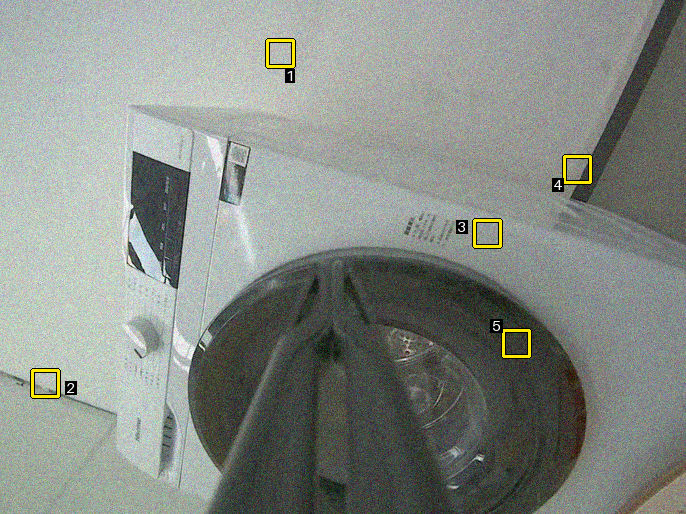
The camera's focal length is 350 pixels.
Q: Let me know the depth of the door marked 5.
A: 37.5 centimetres
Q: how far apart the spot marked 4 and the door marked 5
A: 72.0 centimetres
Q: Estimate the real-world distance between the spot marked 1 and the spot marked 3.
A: 73.5 centimetres
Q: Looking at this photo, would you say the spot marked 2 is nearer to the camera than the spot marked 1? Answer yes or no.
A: no
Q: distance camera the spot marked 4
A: 89.3 centimetres
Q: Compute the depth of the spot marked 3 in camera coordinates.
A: 36.8 centimetres
